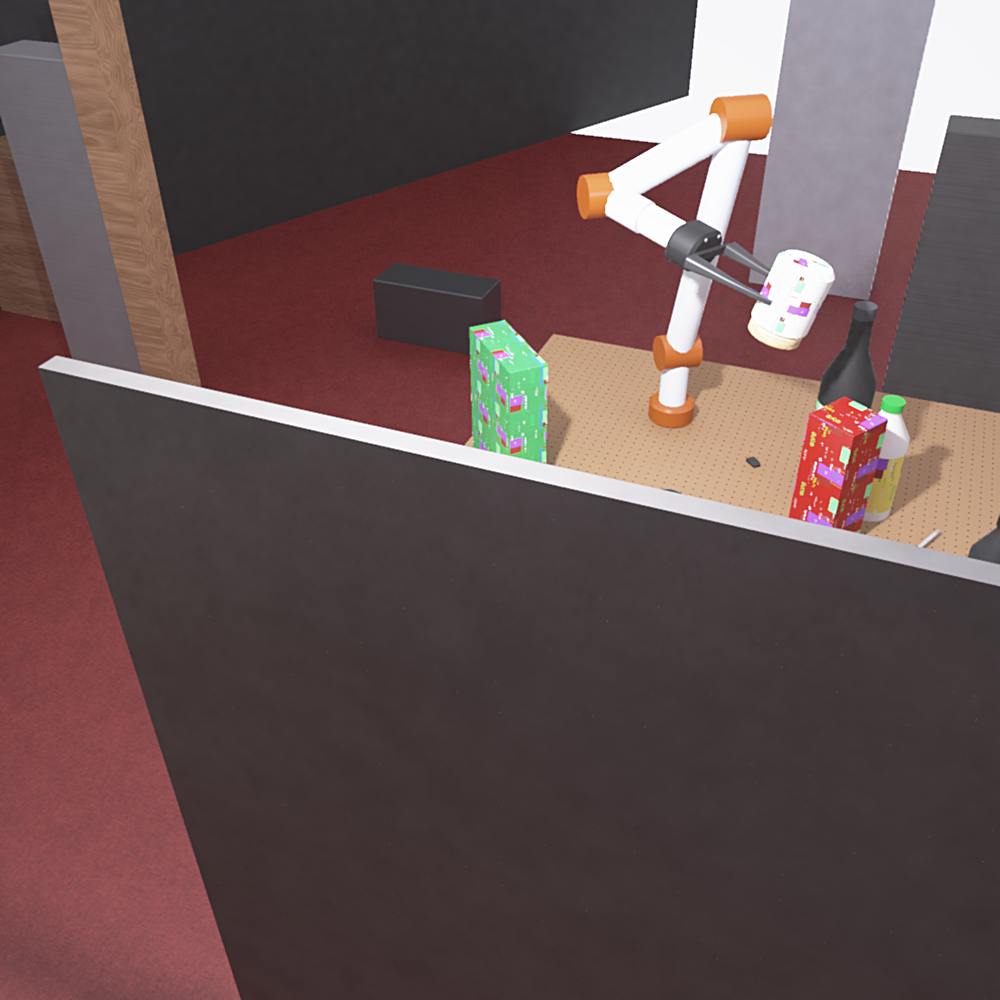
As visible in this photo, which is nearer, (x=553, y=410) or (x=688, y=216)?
(x=553, y=410)

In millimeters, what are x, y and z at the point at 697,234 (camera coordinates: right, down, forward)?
(252, -339, 1282)

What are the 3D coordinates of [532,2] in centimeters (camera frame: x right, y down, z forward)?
(16.5, -252.5, 509.8)

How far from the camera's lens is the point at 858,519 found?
1407 millimetres

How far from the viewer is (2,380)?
11.377 feet

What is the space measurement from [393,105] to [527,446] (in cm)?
379.1

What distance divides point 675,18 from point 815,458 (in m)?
5.355

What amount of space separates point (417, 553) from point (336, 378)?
9.198 feet

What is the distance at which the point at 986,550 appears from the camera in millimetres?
1184

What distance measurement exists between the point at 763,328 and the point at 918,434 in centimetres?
55.4

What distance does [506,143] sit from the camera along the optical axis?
538.8 cm

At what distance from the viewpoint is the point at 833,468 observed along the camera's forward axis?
4.366ft

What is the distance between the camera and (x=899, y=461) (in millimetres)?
1416

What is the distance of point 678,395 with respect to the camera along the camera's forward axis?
1.660 m

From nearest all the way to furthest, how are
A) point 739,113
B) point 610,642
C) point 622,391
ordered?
point 610,642 → point 739,113 → point 622,391

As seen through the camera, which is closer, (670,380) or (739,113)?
(739,113)

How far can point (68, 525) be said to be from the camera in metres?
2.802

